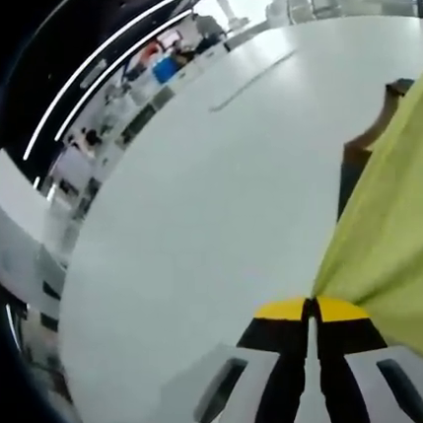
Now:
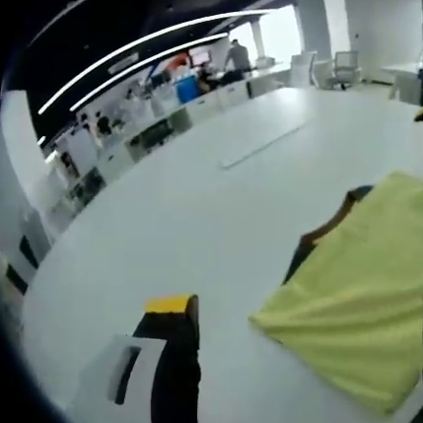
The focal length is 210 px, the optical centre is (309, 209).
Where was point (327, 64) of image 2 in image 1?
[305, 8]
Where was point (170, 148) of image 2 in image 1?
[156, 118]
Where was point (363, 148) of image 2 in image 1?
[380, 50]
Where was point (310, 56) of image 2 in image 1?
[284, 3]
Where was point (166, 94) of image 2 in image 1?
[143, 80]
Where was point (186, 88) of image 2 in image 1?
[163, 67]
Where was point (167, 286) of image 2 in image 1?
[168, 271]
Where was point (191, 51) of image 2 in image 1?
[160, 37]
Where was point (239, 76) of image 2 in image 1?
[214, 40]
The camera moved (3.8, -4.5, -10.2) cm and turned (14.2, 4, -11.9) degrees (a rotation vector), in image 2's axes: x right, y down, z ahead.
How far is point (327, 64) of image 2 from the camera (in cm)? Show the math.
Match in image 1: (305, 8)
Lens distortion: too large to triangulate
Depth ≈ 305.0 cm
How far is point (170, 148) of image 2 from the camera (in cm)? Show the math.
Match in image 1: (156, 118)
Lens distortion: too large to triangulate
Depth ≈ 73.2 cm
